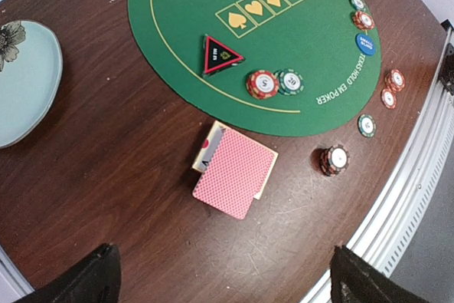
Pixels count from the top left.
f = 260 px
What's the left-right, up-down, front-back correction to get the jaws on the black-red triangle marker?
left 0.2 in, then up 1.4 in, then forward 11.6 in
